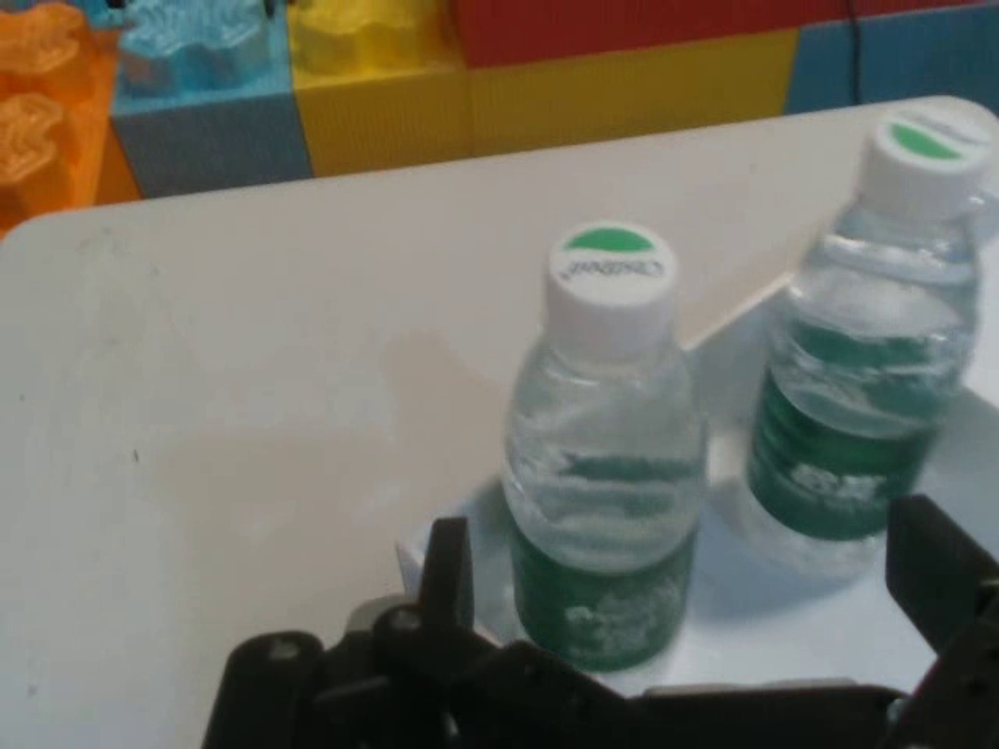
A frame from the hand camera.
Question: How far is the cap at (612, 272) from where the picture was taken? Roughly is fine. Spell it out.
Answer: Twenty-two centimetres

Question: 5.1 centimetres of clearance, enough for the cap at (612, 272)? True or false?
Answer: True

